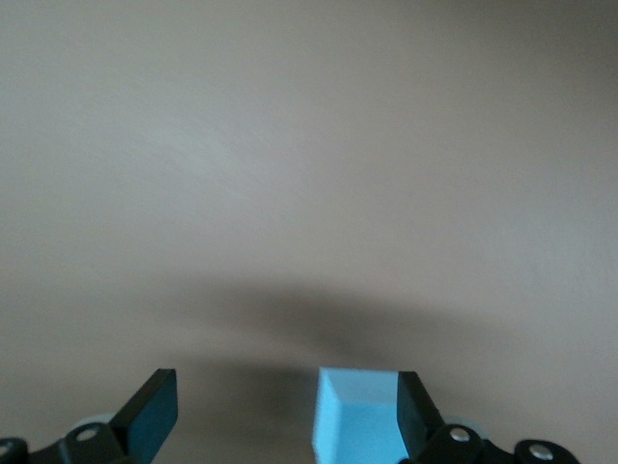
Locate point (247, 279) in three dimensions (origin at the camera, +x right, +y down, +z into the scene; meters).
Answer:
(-0.048, 0.033, 0.281)

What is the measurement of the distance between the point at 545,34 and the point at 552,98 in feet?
0.170

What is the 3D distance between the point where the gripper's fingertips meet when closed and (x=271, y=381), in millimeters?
132

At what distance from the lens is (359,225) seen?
289 mm

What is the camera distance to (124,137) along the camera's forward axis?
0.267 metres

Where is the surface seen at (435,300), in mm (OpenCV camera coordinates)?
(98, 51, 299)

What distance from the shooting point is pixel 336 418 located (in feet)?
0.621

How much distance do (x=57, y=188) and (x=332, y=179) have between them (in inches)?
7.77

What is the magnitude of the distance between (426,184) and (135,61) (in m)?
0.234

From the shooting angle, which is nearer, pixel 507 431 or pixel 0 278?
pixel 0 278

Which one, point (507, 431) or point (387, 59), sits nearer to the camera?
point (387, 59)

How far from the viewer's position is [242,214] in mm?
279

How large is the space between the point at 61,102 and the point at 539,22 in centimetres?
37.3

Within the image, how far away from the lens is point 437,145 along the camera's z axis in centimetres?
29.5

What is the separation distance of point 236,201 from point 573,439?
13.66 inches

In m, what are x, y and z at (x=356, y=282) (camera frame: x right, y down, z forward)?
(0.035, 0.036, 0.290)

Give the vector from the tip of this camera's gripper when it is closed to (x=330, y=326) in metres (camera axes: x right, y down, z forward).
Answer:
(0.025, 0.007, 0.125)

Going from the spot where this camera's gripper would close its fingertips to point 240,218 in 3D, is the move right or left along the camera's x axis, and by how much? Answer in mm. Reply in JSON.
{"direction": "left", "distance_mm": 43}

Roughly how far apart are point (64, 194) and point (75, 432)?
21.1 centimetres

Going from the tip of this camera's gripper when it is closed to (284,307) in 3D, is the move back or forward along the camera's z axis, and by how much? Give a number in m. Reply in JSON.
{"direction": "forward", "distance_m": 0.120}

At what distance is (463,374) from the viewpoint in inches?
11.98

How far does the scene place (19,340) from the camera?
10.33 inches

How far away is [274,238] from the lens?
0.282 metres

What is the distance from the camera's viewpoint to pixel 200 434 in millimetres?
280
